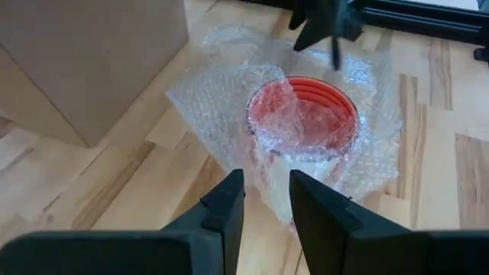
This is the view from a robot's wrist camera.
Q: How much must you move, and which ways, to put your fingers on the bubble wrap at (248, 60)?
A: Head 0.8 cm left, 4.0 cm up and 32.2 cm forward.
